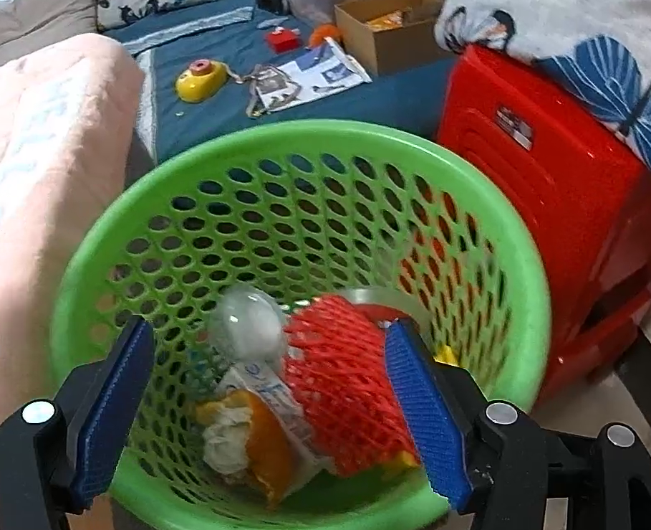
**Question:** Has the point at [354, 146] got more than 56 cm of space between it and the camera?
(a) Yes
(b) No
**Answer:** b

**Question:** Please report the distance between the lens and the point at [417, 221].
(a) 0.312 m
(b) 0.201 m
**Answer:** a

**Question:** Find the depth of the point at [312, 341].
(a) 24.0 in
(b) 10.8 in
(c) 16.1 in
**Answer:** b

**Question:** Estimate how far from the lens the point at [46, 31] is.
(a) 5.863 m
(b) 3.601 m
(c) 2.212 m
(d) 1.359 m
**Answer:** d

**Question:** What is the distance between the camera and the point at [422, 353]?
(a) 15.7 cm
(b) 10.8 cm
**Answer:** b

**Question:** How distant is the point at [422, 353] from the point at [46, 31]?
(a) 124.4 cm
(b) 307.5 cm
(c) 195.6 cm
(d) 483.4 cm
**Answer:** c

